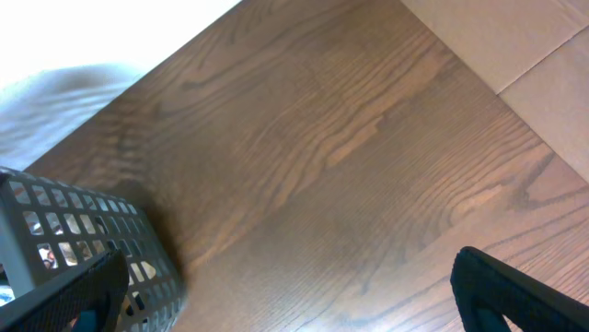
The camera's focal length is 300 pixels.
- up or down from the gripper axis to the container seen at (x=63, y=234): down
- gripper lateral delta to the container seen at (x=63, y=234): left: 9.2 in
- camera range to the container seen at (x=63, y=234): 11.8 in
